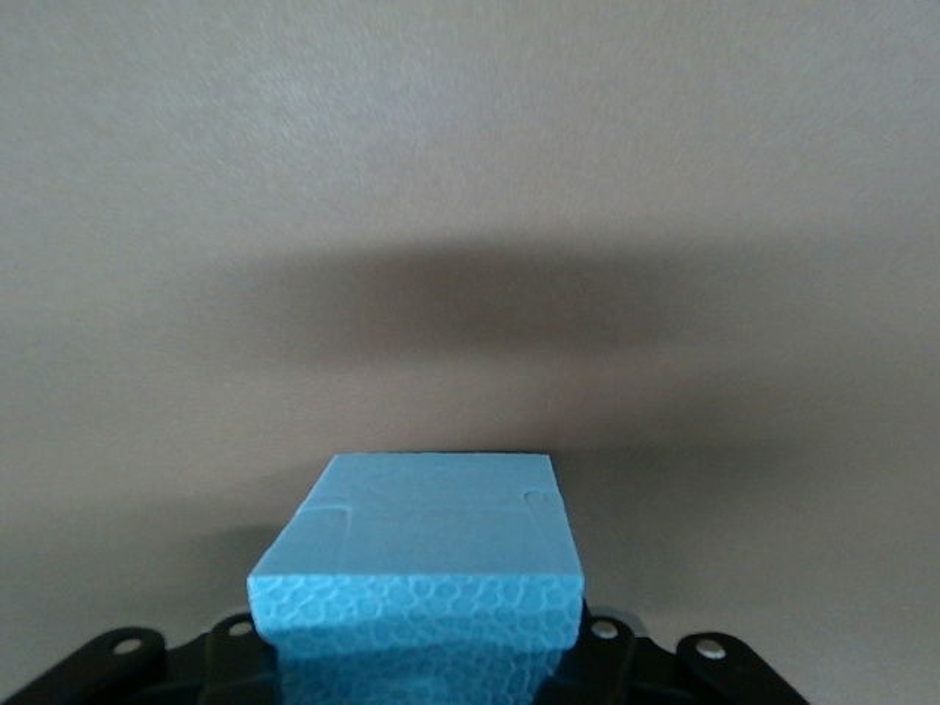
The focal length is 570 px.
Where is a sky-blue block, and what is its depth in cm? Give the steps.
Location: (409, 551)
Opposite edges: (262, 558), (575, 549)
Span in pixels = sqrt((575 - 262)^2 + (558 - 549)^2) = 313 px
Actual span: about 5.9 cm
Depth = focal length * actual span / span in pixels = 570 * 5.9 / 313 = 10.7 cm
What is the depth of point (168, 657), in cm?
11.0
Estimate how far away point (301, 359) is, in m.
0.143
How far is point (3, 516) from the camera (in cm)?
15.1
